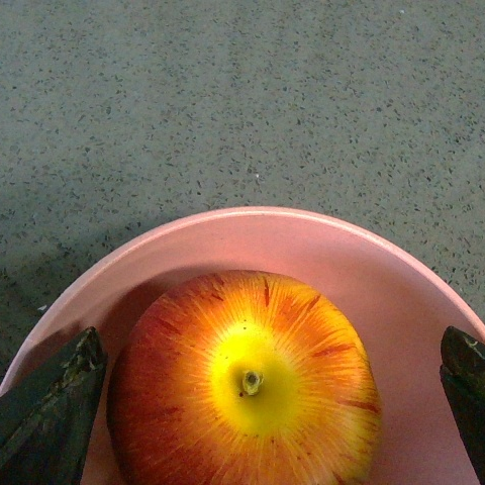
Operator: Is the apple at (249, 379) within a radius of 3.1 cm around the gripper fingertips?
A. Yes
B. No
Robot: A
